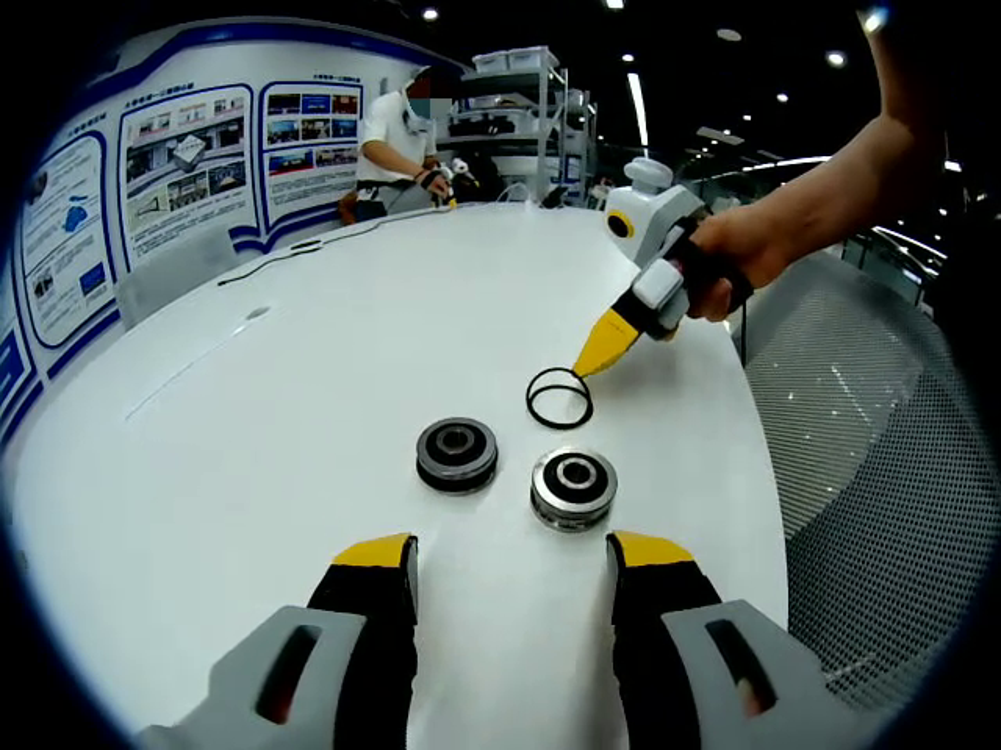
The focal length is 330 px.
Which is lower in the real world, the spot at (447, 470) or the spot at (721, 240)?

spot at (447, 470)

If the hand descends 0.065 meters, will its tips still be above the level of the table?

No

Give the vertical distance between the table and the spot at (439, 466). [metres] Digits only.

0.018

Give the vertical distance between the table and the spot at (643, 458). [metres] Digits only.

0.000

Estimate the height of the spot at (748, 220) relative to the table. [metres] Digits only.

0.139

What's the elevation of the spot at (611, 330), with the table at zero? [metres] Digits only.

0.050

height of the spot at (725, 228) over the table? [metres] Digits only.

0.127

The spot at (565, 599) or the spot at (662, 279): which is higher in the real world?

spot at (662, 279)

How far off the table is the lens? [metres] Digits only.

0.141

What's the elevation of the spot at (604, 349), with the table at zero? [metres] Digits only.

0.039

